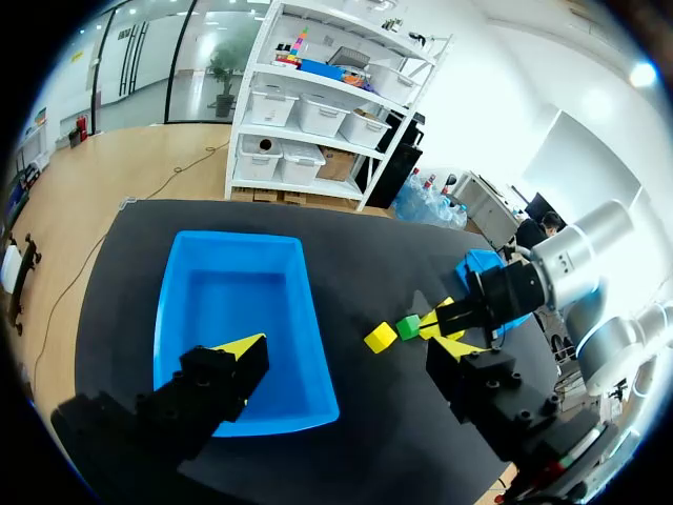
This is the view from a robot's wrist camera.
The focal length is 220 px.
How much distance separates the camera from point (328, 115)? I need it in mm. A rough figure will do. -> 1186 mm.
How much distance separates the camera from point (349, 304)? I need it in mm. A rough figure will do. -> 344 mm.
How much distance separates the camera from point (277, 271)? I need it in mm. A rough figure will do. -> 319 mm.
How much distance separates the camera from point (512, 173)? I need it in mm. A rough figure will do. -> 2443 mm.
